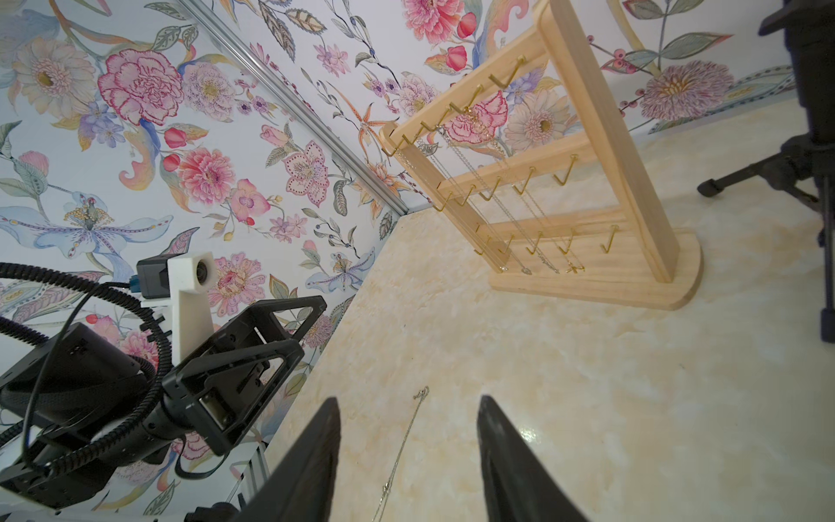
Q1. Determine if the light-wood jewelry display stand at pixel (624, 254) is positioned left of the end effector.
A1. no

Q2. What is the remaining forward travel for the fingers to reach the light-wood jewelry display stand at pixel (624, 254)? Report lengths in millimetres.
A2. 242

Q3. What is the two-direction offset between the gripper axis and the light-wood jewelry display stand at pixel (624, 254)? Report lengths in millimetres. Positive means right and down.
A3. 251, 68

